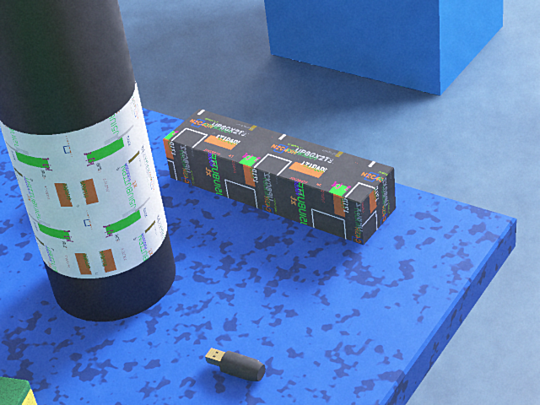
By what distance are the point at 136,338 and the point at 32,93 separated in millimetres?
187

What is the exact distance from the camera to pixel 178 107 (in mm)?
2160

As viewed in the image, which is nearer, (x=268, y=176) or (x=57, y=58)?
(x=57, y=58)

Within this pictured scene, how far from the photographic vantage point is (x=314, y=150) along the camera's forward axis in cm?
79.4

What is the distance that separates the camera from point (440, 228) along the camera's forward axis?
0.77 metres

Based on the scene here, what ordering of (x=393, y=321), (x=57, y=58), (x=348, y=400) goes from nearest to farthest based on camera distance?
(x=57, y=58) → (x=348, y=400) → (x=393, y=321)

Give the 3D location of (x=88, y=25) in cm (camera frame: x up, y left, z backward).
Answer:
(10.0, 10.2, -60.7)

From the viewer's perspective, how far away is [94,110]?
635 mm

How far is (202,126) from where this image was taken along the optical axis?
83.6cm

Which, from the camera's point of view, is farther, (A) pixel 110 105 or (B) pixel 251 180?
(B) pixel 251 180

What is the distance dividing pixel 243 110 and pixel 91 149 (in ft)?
4.88

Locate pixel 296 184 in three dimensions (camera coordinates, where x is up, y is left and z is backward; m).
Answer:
(0.013, -0.019, -0.768)

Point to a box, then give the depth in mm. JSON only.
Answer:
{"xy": [282, 175], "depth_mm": 775}

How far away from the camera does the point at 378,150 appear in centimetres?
197.2

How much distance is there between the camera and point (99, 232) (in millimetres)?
685

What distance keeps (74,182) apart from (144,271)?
0.301 ft

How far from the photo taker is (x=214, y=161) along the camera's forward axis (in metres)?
0.81

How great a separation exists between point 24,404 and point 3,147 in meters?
0.33
